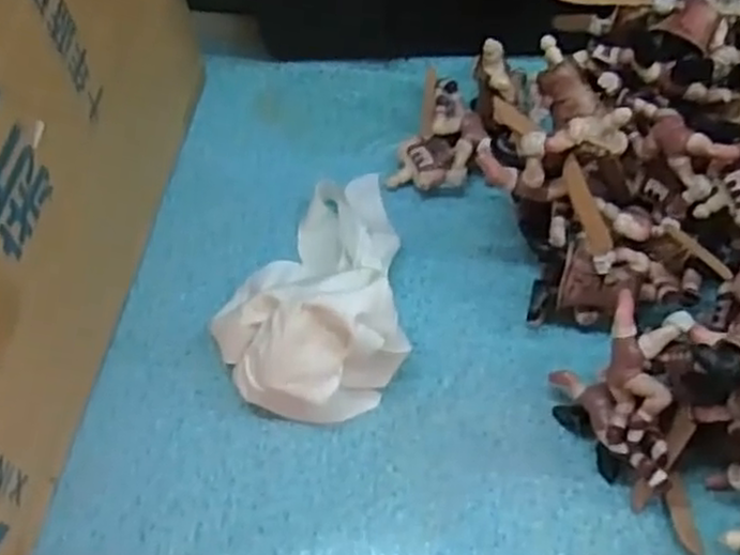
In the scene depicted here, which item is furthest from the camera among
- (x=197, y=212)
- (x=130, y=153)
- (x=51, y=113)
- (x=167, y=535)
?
(x=197, y=212)

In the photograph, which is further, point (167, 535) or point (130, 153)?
point (130, 153)

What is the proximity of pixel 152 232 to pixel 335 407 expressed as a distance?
0.463 ft

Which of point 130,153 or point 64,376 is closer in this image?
point 64,376

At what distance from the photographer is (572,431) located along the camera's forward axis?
0.346 meters

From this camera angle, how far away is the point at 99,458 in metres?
0.354

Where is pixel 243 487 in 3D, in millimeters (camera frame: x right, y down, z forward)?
(-55, 91, 342)

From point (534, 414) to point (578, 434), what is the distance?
21 mm

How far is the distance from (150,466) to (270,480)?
0.055 metres

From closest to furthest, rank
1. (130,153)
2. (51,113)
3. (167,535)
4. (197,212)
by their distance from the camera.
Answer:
(51,113) → (167,535) → (130,153) → (197,212)

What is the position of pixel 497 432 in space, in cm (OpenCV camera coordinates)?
(5.7, 6.9, 34.9)

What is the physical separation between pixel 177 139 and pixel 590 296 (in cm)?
24.1

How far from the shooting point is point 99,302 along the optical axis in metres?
0.370

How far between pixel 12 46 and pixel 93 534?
0.200 metres

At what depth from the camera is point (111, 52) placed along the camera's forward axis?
0.345m

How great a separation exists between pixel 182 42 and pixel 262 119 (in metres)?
0.061

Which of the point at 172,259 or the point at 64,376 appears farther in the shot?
the point at 172,259

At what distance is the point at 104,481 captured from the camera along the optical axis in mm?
347

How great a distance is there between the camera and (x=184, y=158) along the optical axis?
17.43 inches

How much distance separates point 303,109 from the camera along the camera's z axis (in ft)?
1.500

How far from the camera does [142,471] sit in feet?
1.146

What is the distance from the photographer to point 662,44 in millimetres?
349

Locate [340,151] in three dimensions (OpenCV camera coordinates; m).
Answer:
(-0.017, -0.070, 0.439)
